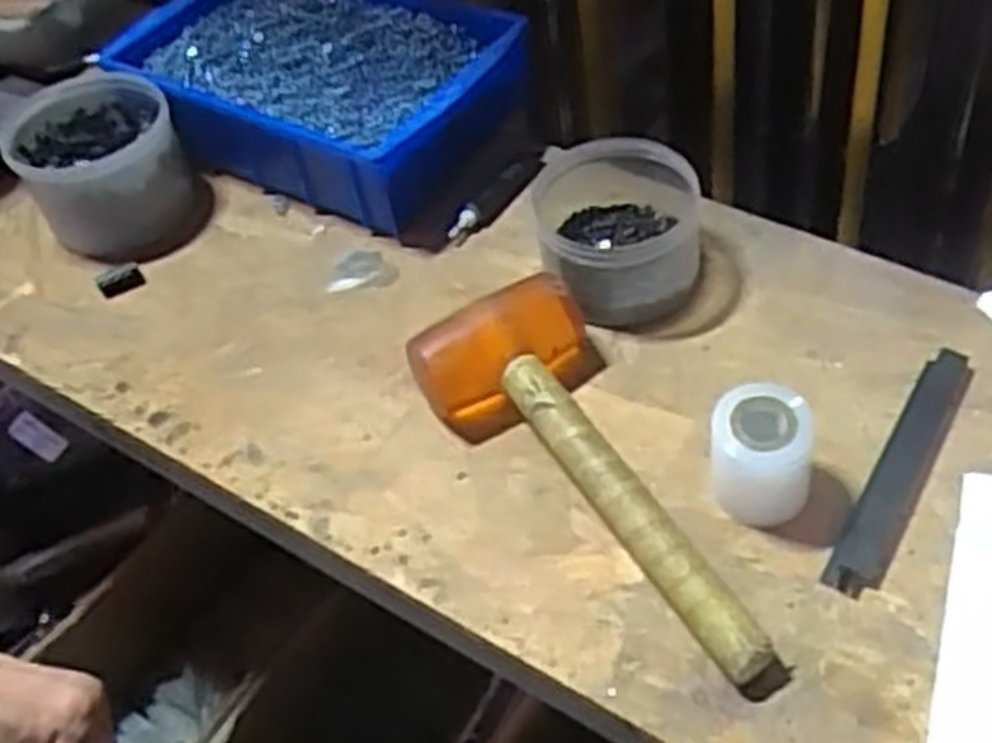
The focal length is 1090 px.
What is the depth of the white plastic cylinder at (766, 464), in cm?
63.3
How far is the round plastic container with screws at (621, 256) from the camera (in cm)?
77.8
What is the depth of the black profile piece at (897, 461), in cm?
66.0
